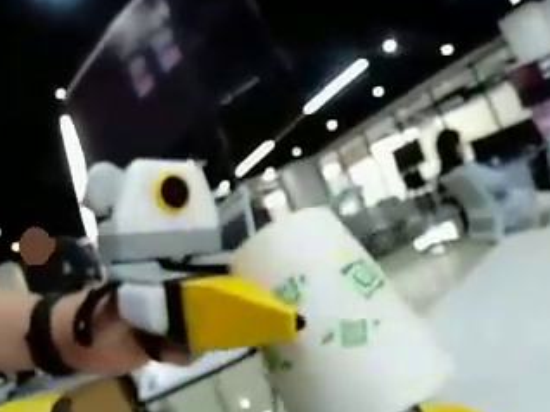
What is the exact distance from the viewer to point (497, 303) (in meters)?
0.628

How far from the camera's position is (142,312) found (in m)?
0.152

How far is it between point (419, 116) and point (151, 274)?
18.352 feet

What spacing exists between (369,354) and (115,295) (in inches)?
5.54

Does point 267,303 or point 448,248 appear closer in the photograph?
point 267,303

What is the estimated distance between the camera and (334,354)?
11.2 cm

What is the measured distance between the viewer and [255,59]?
21.81 inches

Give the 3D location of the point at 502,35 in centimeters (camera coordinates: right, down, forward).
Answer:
(321.5, -242.9, 400.9)

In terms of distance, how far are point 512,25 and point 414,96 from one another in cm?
196.9

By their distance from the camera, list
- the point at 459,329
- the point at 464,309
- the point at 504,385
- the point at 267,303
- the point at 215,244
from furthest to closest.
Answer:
the point at 464,309
the point at 459,329
the point at 504,385
the point at 215,244
the point at 267,303

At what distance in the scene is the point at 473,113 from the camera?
4.792 m

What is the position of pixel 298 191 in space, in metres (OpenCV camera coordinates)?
(0.350, -0.220, 5.467)

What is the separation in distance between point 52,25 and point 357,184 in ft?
14.168

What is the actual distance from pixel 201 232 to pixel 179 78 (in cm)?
49.4

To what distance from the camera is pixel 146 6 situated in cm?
63.2

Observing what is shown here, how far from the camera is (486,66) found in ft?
14.963

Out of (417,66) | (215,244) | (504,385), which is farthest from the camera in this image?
(417,66)

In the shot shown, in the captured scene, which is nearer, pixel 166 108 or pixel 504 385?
pixel 504 385

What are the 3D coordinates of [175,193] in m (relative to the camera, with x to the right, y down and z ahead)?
(-0.062, -0.009, 0.226)

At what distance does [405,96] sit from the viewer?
5190 mm

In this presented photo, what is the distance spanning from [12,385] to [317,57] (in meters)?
4.129

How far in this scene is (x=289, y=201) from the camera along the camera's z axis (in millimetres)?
5504

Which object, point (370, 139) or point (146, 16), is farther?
point (370, 139)
